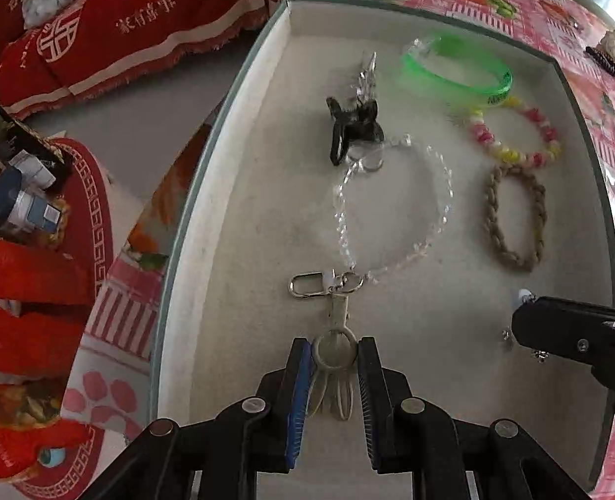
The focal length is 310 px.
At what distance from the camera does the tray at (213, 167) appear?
0.130 meters

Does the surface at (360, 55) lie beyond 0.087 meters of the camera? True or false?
true

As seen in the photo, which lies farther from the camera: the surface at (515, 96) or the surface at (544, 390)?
the surface at (515, 96)

